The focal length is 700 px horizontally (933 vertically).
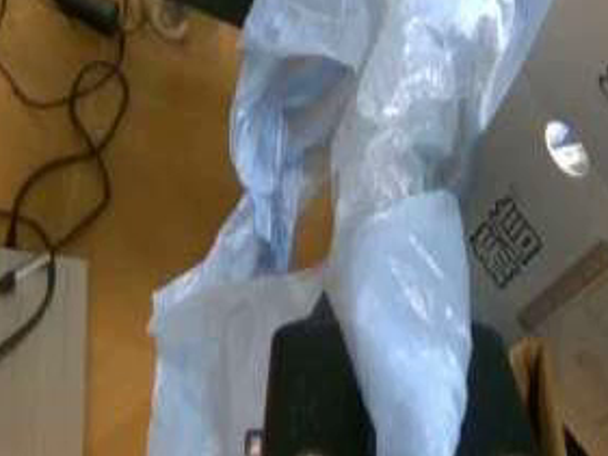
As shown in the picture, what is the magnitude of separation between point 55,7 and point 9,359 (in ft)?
1.869

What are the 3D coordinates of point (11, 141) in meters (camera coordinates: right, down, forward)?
(-0.439, -0.096, 1.073)

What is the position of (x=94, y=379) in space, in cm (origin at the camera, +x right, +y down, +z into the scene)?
(-28.0, 15.2, 93.1)

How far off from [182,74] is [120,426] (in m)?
0.555

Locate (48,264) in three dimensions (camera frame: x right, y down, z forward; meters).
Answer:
(-0.340, 0.038, 0.940)

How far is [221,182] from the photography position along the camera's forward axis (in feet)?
3.944

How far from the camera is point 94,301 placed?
990 millimetres

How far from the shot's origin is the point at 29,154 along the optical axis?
1073mm

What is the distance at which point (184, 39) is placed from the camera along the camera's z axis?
1.341 metres

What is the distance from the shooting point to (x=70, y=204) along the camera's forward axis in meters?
1.056

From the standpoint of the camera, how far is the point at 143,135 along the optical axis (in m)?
1.185

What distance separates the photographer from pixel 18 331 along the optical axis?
2.873ft

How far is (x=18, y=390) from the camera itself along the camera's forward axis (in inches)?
33.14

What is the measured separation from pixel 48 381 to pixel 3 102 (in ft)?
1.321

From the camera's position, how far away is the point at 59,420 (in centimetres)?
84.2
